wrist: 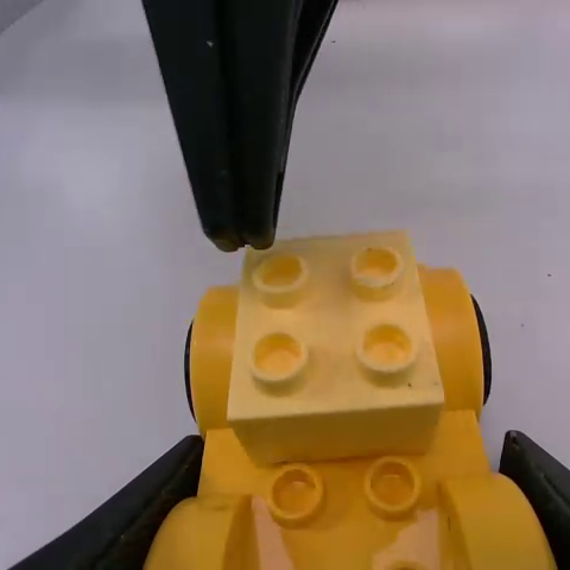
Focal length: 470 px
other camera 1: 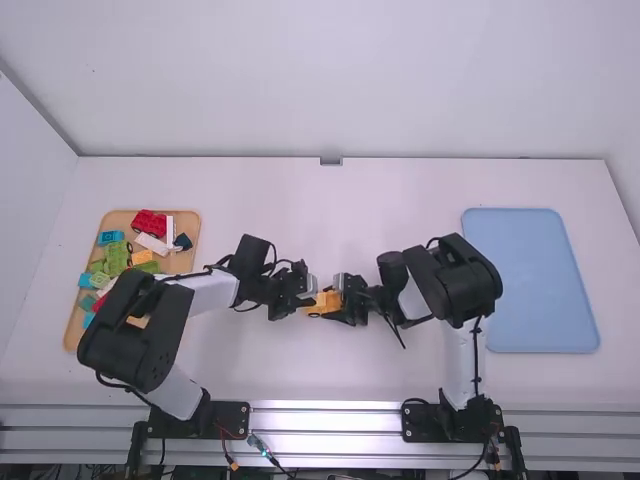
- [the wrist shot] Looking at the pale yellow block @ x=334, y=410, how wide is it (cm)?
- The width of the pale yellow block @ x=334, y=410 is 3.3 cm.
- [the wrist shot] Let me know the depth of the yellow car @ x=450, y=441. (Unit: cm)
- The range from the camera to the yellow car @ x=450, y=441 is 8.6 cm.
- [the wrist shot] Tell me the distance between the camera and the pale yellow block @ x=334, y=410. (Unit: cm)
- Seen from the camera, the pale yellow block @ x=334, y=410 lies at a depth of 7.1 cm.
